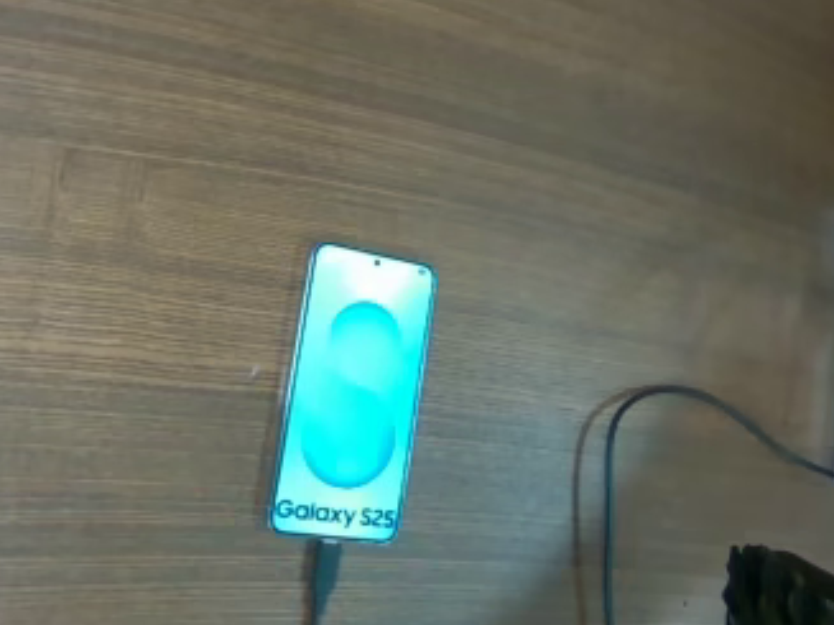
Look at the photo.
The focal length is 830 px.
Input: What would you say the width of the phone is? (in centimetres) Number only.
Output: 7
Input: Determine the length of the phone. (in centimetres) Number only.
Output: 14
